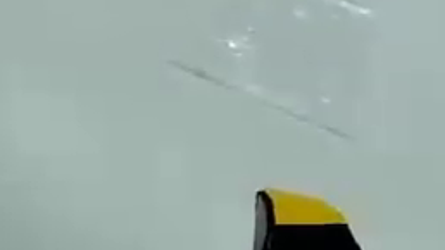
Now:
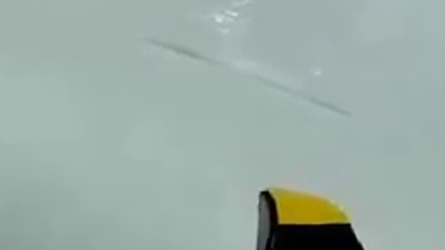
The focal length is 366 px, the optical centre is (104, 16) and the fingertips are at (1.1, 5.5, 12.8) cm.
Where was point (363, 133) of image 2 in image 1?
[366, 156]
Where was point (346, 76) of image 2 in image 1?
[353, 102]
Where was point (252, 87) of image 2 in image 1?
[261, 109]
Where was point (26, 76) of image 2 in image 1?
[43, 89]
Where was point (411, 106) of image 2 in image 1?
[414, 132]
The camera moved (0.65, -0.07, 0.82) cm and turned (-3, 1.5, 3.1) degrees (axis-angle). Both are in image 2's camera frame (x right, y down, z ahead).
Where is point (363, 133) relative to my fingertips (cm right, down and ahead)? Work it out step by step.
Same point in image 1: (366, 156)
Lens distortion: too large to triangulate
Depth ≈ 20.0 cm
Right of the camera ≈ 18.2 cm
Down from the camera ≈ 8.3 cm
From the fingertips = (right, down, depth) - fingertips = (18.2, 8.3, 20.0) - (1.1, 5.5, 12.8) = (17.1, 2.8, 7.2) cm
If I closed now, would that point be between the fingertips? no
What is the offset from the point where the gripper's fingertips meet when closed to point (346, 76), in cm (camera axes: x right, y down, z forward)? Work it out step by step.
Same point in image 1: (353, 102)
Lens distortion: too large to triangulate
Depth ≈ 24.7 cm
Right of the camera ≈ 19.7 cm
Down from the camera ≈ 4.9 cm
From the fingertips = (right, down, depth) - fingertips = (19.7, 4.9, 24.7) - (1.1, 5.5, 12.8) = (18.6, -0.6, 11.9) cm
If I closed now, would that point be between the fingertips? no
